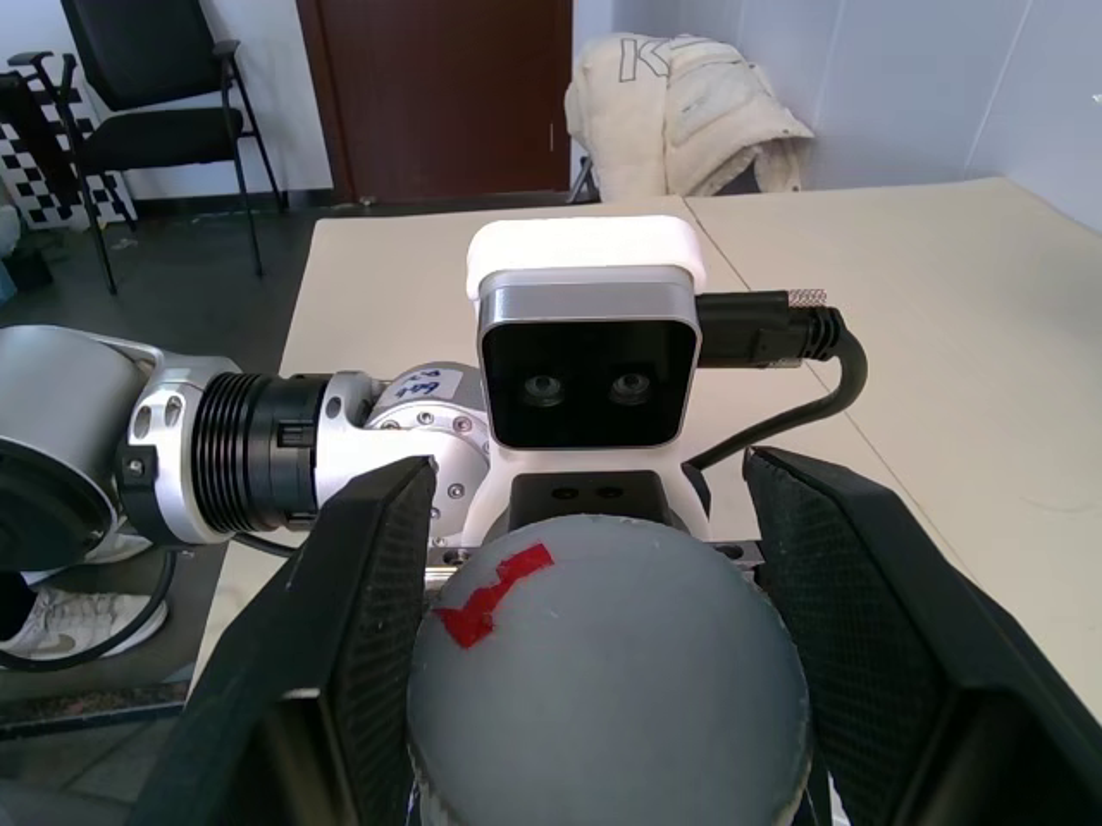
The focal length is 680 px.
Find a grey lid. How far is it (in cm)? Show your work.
Pixel: (632, 689)
Edge pixels: (412, 671), (801, 671)
Size in the image = 801 - 412 = 389 px
Actual size ≈ 4.5 cm
Distance = focal length · actual size / size in the image = 680 · 4.5 / 389 = 7.9 cm
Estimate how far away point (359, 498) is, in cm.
8.1
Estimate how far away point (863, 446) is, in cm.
44.6
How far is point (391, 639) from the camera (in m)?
0.074
